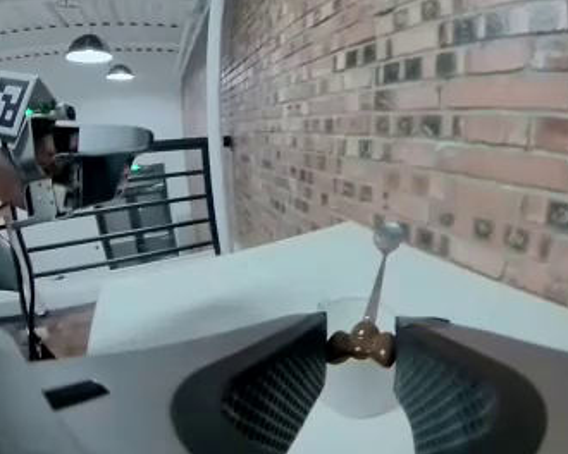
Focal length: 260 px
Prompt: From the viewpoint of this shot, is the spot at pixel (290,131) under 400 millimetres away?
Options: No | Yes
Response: No

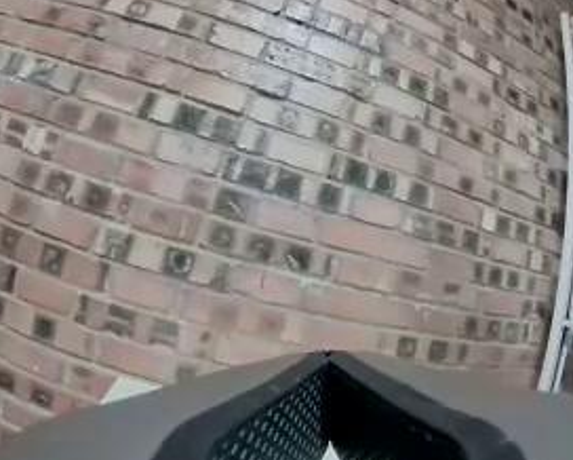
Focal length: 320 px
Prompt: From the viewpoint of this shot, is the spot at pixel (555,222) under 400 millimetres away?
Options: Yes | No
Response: No

